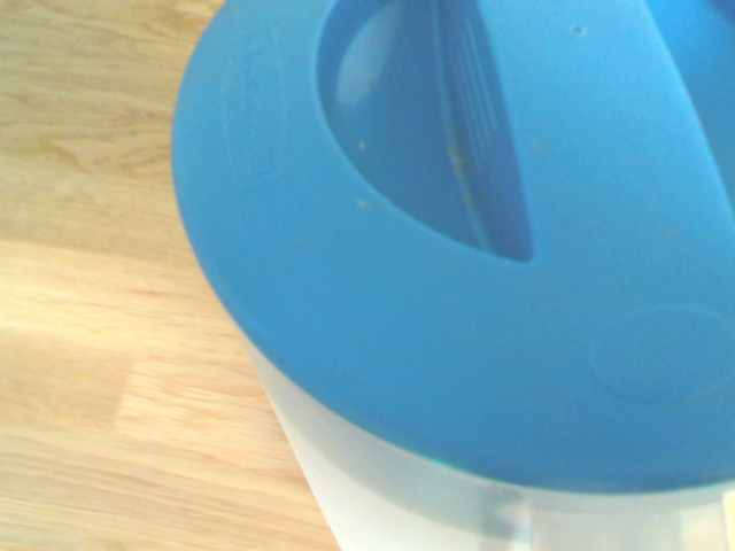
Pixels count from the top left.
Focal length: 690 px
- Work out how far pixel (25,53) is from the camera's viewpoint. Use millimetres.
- 482 millimetres
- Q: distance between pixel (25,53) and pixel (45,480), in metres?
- 0.287 metres
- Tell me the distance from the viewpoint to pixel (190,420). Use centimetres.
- 39.8 centimetres
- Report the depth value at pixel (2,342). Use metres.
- 0.415 metres
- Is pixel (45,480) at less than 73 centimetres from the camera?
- yes
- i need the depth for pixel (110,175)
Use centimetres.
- 45.2 centimetres
